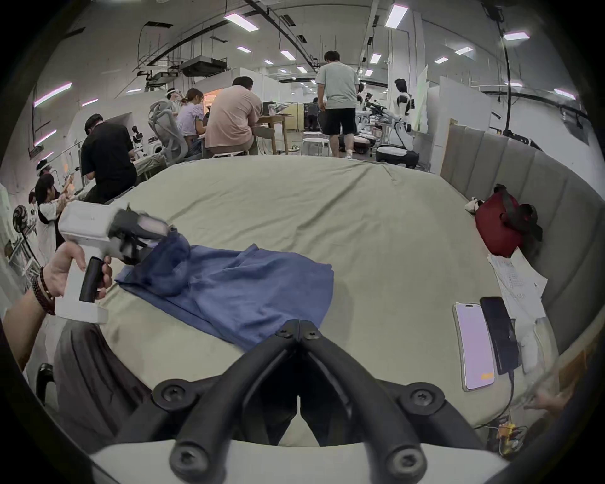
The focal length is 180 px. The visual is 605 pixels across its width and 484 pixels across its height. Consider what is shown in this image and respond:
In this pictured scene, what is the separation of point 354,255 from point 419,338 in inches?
7.49

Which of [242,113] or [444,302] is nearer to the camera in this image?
[444,302]

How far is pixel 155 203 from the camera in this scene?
551 mm

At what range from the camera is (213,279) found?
0.777 ft

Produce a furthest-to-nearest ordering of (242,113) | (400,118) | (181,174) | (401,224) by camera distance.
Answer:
(400,118) → (242,113) → (181,174) → (401,224)

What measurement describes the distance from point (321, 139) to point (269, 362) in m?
2.22

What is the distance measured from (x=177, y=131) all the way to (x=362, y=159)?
2.92 m

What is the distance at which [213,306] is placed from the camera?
0.665ft

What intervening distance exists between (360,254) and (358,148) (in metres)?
3.63

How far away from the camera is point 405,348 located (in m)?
0.19

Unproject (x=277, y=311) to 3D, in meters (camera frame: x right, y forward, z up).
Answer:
(-0.027, 0.181, -0.074)

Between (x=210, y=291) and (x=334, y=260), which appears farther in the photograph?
(x=334, y=260)

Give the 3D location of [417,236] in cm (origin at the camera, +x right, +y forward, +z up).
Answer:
(28.0, 37.9, 1.3)

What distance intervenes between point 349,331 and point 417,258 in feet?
0.72

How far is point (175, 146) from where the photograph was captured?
4.482 feet

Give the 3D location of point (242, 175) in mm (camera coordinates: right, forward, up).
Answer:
(-257, 710, 286)

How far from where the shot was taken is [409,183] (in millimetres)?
662

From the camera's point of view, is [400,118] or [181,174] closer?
[181,174]

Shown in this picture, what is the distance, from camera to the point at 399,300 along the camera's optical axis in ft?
0.83

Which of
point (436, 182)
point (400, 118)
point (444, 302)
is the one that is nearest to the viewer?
point (444, 302)

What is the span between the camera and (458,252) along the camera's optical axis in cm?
33.1

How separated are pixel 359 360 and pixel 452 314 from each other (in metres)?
0.19

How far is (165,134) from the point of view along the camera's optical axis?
1237mm
